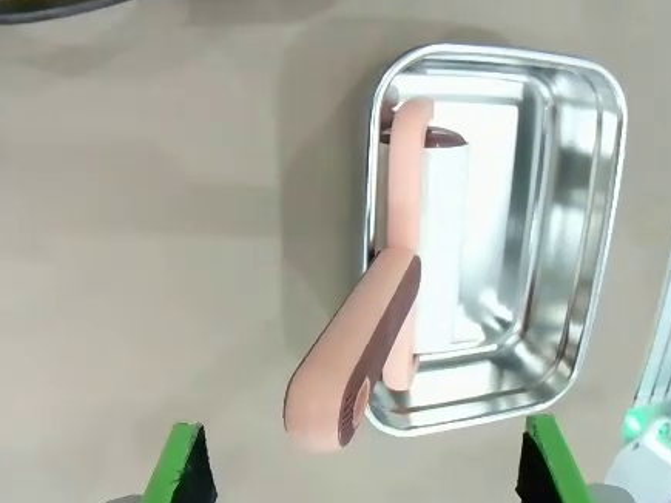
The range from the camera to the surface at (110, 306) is 0.268 m.
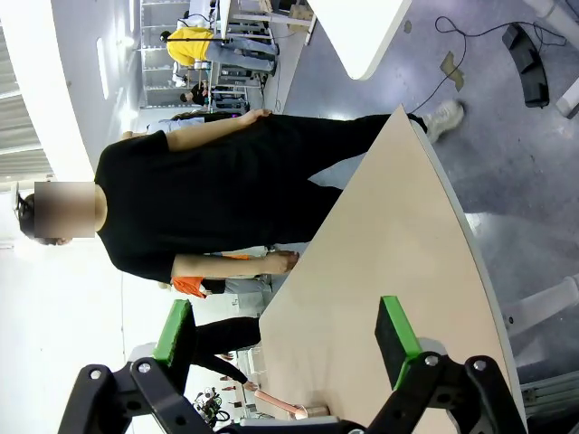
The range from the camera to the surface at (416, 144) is 0.380 m.
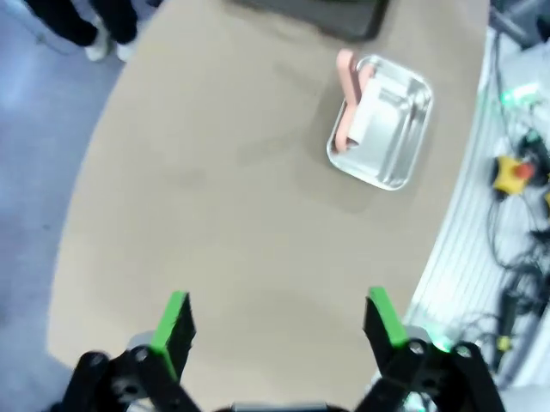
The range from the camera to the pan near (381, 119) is 0.465 m.
